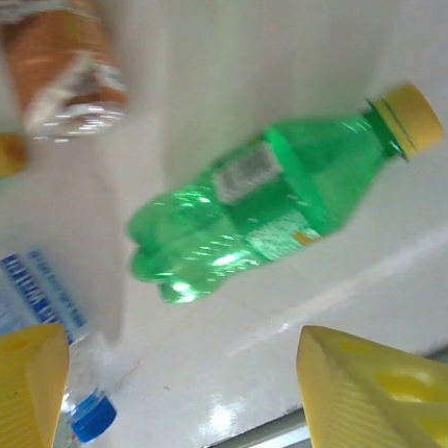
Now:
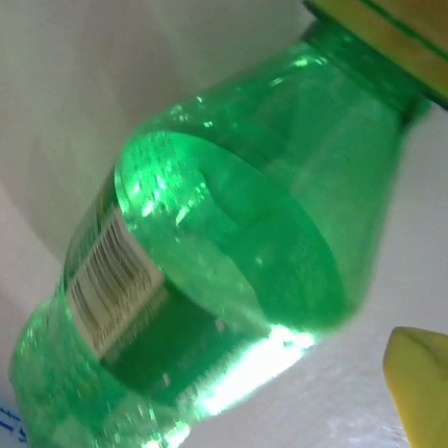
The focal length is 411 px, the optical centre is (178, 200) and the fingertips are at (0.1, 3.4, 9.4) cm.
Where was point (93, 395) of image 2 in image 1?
[210, 221]
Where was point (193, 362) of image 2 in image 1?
[270, 213]
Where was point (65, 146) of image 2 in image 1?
[215, 123]
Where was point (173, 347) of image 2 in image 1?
[264, 205]
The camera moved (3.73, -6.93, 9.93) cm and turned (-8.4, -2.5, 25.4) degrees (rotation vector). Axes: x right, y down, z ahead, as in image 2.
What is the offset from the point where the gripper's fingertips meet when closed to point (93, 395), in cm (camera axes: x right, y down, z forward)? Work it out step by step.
Match in image 1: (210, 221)
Lens distortion: small
Corrected for the turn = (210, 221) rotated by (8.4, 2.5, -25.4) degrees = (221, 143)
Parallax in y = 143 - 395 = -252 px
Pixels from centre = 143 - 200 = -57 px
Depth = (focal length × move down - pixels from centre × move ahead) / parallax = (411 × (-6.93) - (-57) × 9.93) / (-252) = (-2848.23 - (-566.01)) / (-252) = -2282.22 / (-252) = 9.1 cm
Right of the camera = (x - centre x) × depth / focal length = (93 - 178) × 9.1 / 411 = -1.9 cm
Down from the camera = (y - centre y) × depth / focal length = (395 - 200) × 9.1 / 411 = 4.3 cm
From the fingertips = (right, down, depth) - fingertips = (-1.9, 4.3, 9.1) - (0.1, 3.4, 9.4) = (-2.0, 0.9, -0.3) cm
Would closing now pinch that exact spot? maybe
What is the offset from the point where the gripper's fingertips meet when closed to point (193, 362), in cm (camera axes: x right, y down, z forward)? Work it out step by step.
Match in image 1: (270, 213)
Lens distortion: small
Corrected for the turn = (270, 213) rotated by (8.4, 2.5, -25.4) degrees = (273, 108)
Parallax in y = 108 - 362 = -254 px
Pixels from centre = 108 - 200 = -92 px
Depth = (focal length × move down - pixels from centre × move ahead) / parallax = (411 × (-6.93) - (-92) × 9.93) / (-254) = (-2848.23 - (-913.56)) / (-254) = -1934.67 / (-254) = 7.6 cm
Right of the camera = (x - centre x) × depth / focal length = (193 - 178) × 7.6 / 411 = 0.3 cm
Down from the camera = (y - centre y) × depth / focal length = (362 - 200) × 7.6 / 411 = 3.0 cm
From the fingertips = (right, down, depth) - fingertips = (0.3, 3.0, 7.6) - (0.1, 3.4, 9.4) = (0.2, -0.4, -1.8) cm
Would closing now pinch that exact spot? maybe
